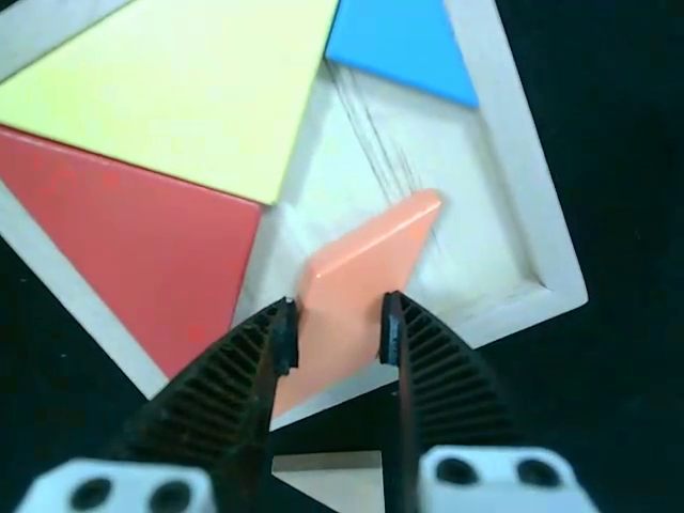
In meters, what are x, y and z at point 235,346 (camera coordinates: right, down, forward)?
(-0.022, 0.021, 0.106)

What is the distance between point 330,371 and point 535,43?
9.5 centimetres

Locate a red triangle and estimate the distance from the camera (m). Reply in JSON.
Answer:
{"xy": [129, 246], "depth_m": 0.115}

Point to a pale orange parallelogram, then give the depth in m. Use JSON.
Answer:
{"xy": [358, 268], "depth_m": 0.118}

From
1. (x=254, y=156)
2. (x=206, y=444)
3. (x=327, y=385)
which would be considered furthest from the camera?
(x=327, y=385)

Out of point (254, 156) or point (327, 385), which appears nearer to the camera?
point (254, 156)

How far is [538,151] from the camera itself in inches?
4.15

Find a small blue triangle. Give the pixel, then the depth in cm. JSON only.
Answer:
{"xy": [401, 44], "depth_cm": 9.7}

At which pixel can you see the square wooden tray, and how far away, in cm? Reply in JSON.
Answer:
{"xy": [513, 160], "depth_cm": 10.6}

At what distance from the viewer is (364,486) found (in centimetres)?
14.9

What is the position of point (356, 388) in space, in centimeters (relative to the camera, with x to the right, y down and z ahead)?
(0.6, 4.0, 14.0)

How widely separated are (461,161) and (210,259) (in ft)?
0.205

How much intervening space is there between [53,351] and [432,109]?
11.5 centimetres

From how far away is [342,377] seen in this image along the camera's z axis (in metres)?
0.138

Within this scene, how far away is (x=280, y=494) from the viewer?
6.10 inches

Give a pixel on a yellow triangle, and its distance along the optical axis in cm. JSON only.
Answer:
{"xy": [204, 96], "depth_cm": 10.1}

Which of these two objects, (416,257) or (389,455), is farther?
(389,455)

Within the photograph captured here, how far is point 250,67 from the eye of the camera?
0.323ft

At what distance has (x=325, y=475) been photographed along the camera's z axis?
0.147m

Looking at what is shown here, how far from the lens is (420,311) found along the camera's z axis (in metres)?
0.114

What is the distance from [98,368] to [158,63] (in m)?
0.084

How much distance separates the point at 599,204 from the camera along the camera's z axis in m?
0.114
